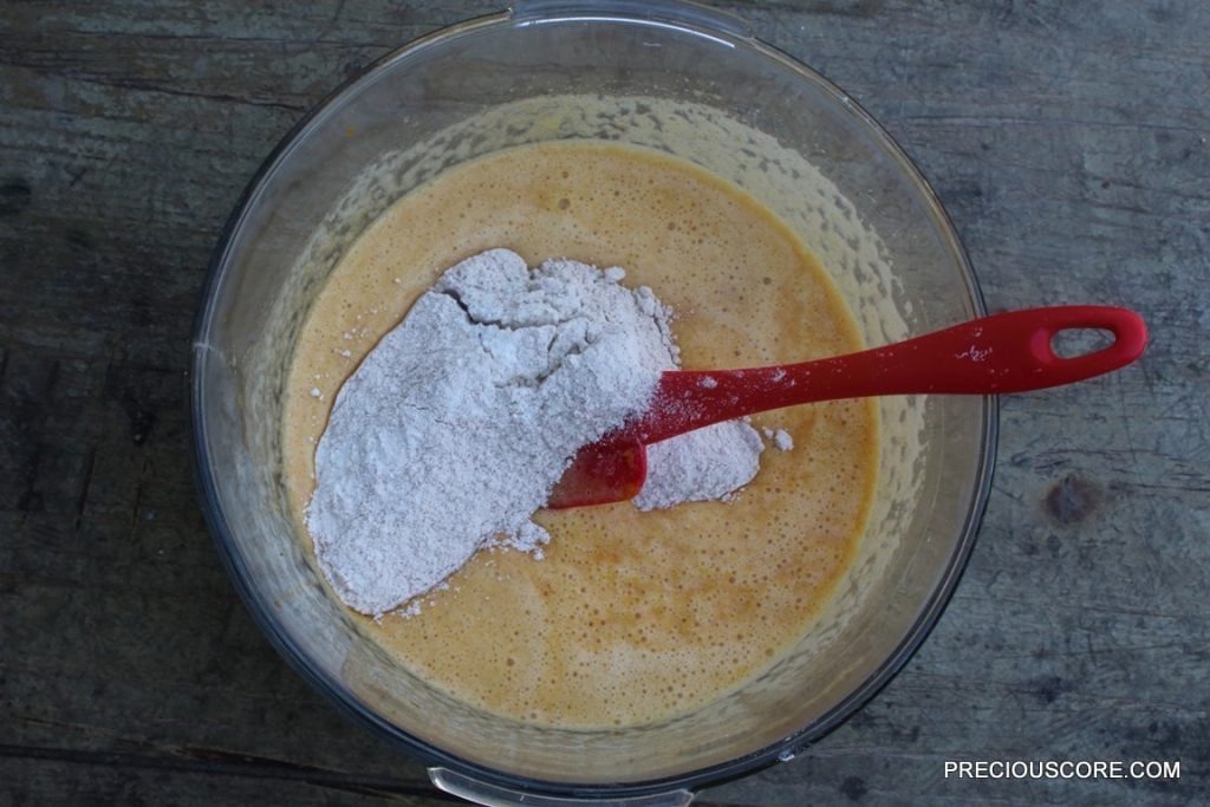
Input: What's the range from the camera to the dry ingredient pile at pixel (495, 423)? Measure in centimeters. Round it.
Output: The dry ingredient pile at pixel (495, 423) sits about 57 cm away.
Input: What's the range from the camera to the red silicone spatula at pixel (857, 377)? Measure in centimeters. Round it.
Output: The red silicone spatula at pixel (857, 377) sits about 55 cm away.
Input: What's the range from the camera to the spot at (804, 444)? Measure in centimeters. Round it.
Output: The spot at (804, 444) sits about 61 cm away.
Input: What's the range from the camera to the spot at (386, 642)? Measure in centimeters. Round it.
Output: The spot at (386, 642) sits about 60 cm away.
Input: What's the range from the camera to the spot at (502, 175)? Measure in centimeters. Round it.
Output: The spot at (502, 175) sits about 63 cm away.
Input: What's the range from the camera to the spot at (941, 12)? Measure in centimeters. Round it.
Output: The spot at (941, 12) sits about 64 cm away.
